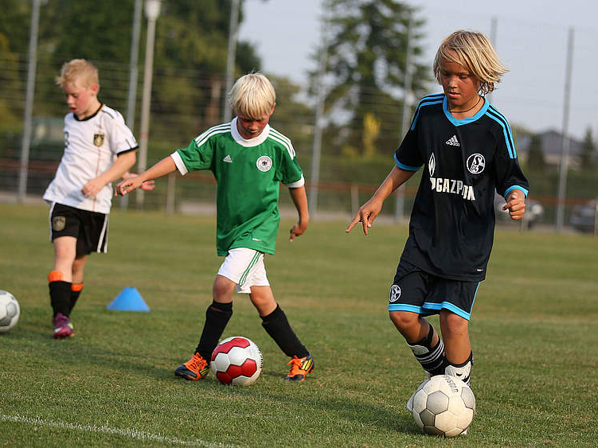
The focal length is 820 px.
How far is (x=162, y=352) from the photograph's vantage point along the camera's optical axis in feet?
19.1

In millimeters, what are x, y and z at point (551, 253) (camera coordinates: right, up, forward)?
(5772, -674, 18628)

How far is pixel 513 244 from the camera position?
20683 mm

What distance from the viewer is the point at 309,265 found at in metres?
13.4

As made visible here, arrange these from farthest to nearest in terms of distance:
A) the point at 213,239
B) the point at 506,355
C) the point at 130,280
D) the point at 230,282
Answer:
the point at 213,239 > the point at 130,280 > the point at 506,355 > the point at 230,282

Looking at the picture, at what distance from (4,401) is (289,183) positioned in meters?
2.12

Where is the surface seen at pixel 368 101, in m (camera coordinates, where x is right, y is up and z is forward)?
(2.46, 4.36, 29.08)

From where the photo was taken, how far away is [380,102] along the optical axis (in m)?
29.1

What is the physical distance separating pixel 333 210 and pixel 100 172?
67.9ft

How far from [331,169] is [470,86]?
80.9 feet

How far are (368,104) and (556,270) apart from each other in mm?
15465

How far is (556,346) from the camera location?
6.98 metres

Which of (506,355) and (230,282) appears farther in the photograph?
(506,355)

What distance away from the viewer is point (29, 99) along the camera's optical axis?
2536cm

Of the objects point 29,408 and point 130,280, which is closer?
point 29,408

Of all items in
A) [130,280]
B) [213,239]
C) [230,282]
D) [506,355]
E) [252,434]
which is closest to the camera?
[252,434]

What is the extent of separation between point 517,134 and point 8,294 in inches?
1077

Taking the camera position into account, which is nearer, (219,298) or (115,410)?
(115,410)

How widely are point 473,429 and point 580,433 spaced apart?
1.80 feet

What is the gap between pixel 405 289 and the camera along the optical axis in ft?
13.5

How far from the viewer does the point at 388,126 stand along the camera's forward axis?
29.2 metres

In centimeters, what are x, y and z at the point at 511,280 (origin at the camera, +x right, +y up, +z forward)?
(331, -88, 1271)

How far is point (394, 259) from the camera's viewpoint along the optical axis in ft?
50.7
